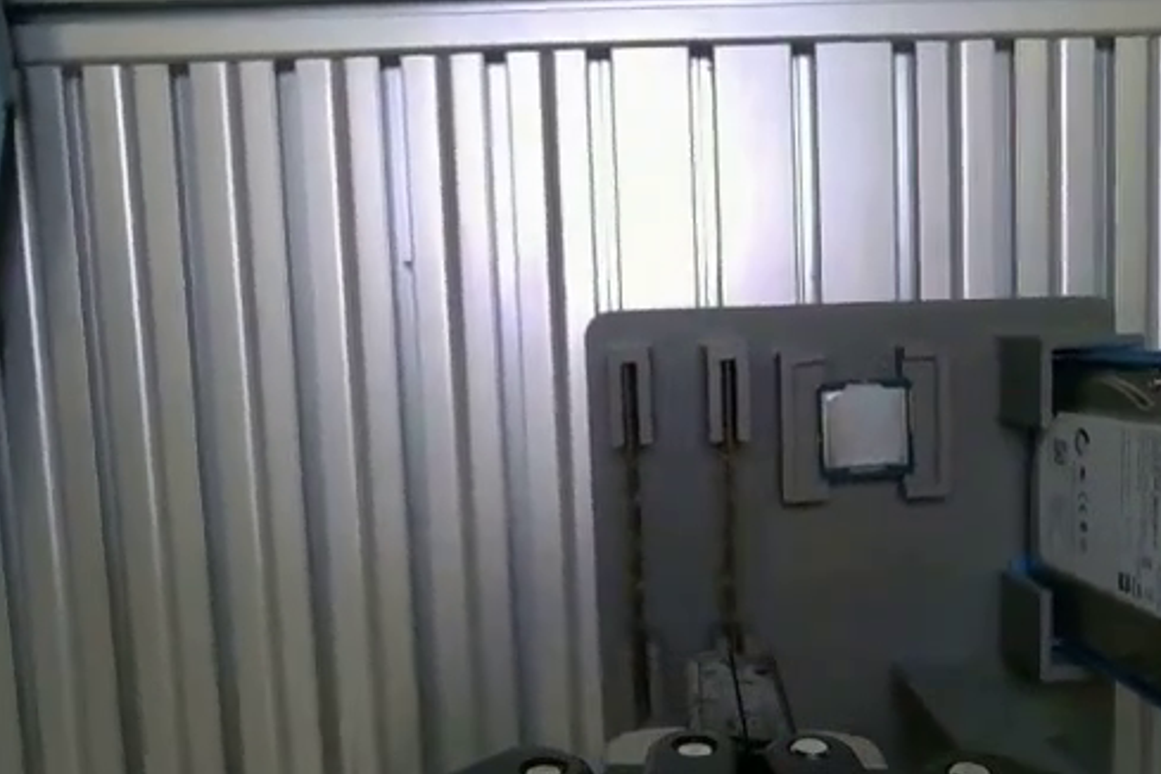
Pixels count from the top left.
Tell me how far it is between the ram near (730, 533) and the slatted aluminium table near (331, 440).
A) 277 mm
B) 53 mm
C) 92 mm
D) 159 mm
D
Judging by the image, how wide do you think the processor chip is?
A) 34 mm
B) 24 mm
A
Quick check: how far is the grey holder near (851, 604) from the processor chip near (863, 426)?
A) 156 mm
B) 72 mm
B
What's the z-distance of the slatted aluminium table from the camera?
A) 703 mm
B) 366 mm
B
